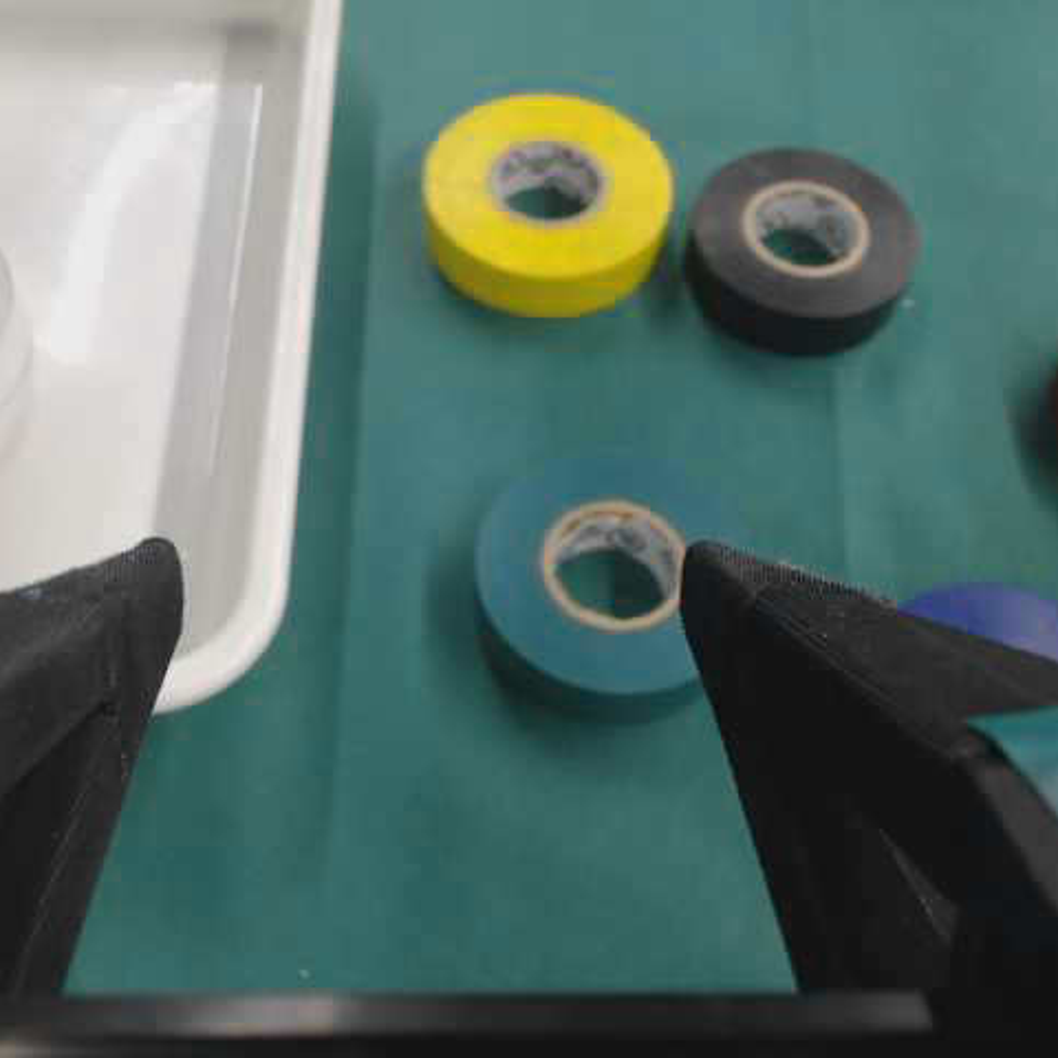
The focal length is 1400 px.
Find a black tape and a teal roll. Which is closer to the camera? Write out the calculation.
Black tape: pixel (827, 307), depth ≈ 39.6 cm
Teal roll: pixel (594, 662), depth ≈ 33.6 cm
Depths: 33.6 < 39.6
Closer to the camera: teal roll
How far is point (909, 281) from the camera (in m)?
0.403
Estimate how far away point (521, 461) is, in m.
0.388
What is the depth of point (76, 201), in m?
0.433
